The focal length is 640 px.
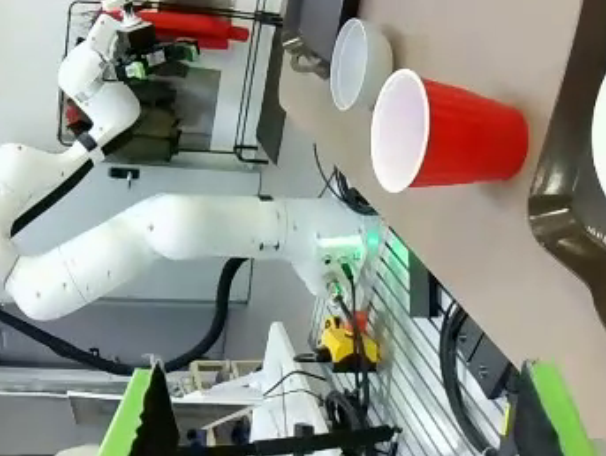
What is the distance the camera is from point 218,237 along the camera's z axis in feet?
3.525

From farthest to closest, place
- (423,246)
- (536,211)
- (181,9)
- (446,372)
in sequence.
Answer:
(181,9)
(446,372)
(423,246)
(536,211)

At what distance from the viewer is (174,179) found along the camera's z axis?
4.777 m

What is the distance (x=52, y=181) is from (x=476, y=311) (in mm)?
882

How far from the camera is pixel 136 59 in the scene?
1038 mm

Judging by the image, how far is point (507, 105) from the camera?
1.725ft

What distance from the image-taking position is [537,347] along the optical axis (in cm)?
47.8

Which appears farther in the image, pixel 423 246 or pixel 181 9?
pixel 181 9

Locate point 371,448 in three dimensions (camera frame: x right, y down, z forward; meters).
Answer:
(0.114, 0.374, 1.038)

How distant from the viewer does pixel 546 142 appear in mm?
438

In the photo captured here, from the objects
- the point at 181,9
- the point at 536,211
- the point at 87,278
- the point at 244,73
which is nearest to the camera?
the point at 536,211

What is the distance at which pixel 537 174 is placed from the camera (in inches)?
17.64

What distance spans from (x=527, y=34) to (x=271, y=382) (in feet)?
3.412

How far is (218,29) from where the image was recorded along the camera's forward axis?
444.2cm

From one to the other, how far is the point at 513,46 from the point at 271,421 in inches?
41.67

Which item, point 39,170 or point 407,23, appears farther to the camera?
point 39,170

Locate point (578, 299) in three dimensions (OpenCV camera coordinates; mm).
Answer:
(201, 54, 437)

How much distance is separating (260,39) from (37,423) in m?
3.104

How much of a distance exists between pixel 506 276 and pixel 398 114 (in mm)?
166

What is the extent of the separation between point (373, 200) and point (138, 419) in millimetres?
686

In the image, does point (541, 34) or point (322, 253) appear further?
point (322, 253)

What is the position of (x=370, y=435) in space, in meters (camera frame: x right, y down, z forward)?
(0.090, 0.284, 0.839)

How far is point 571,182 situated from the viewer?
0.444 metres
